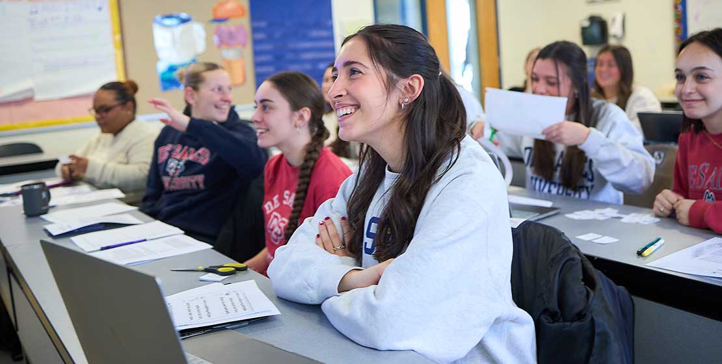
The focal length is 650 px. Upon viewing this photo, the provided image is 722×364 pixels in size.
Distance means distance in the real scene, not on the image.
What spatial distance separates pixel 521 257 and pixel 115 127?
121 inches

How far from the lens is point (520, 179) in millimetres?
2994

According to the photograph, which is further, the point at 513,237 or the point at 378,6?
the point at 378,6

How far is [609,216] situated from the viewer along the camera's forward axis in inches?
84.2

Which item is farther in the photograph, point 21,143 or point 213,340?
point 21,143

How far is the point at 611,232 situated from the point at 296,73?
1.20 meters

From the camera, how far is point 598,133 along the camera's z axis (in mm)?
2381

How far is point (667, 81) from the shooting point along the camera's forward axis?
5.59 m

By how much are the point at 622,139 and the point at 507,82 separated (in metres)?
4.65

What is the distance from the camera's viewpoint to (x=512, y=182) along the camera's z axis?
10.0ft

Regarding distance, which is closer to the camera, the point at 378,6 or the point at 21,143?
the point at 21,143

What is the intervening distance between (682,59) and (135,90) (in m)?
3.22

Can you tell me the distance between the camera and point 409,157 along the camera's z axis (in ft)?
4.30

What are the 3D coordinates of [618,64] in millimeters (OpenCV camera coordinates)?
(1814, -826, 4547)

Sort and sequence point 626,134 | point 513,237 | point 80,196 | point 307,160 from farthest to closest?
1. point 80,196
2. point 626,134
3. point 307,160
4. point 513,237

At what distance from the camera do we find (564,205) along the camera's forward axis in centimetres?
233

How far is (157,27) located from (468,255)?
15.9 ft

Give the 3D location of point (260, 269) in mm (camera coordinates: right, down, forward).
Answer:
(-357, 311, 2295)

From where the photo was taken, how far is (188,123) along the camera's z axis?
8.37ft

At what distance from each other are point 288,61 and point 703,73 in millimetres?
4482

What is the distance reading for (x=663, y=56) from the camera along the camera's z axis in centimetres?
558

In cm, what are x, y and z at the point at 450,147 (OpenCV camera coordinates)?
(18, -7, 128)

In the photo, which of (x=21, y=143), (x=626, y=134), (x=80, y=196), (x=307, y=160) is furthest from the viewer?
(x=21, y=143)
